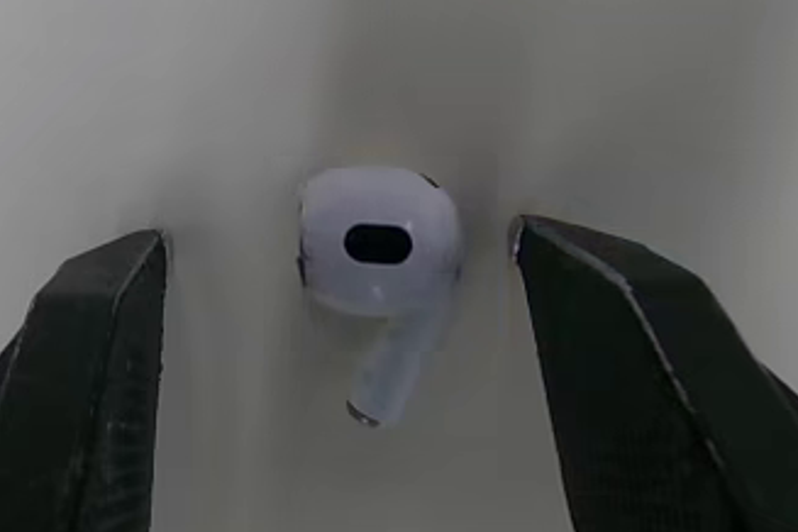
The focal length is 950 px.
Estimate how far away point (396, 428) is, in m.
0.107
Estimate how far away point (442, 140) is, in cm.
9.8
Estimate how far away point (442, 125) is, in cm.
9.8
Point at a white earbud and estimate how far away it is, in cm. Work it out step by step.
Position in the image: (379, 228)
Opposite edges: (313, 296), (452, 296)
Size in pixels = 452 - 313 = 139 px
Actual size ~ 1.5 cm
Distance from the camera = focal length * actual size / size in pixels = 950 * 1.5 / 139 = 10.3 cm
